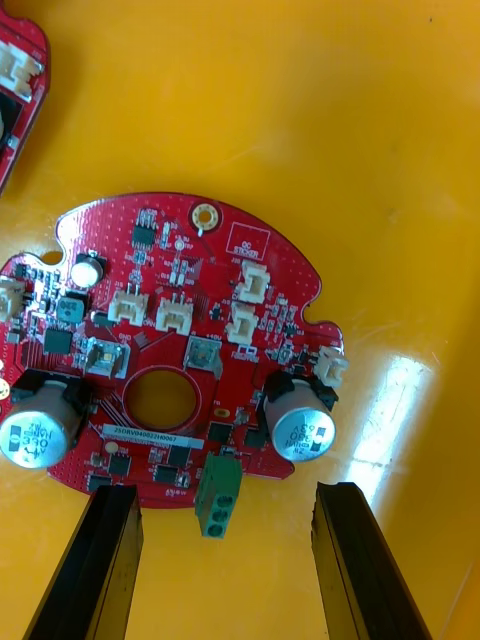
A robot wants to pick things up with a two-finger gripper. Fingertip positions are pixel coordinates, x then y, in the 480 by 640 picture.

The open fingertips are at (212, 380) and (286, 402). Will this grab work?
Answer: No

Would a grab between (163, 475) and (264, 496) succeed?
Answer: Yes

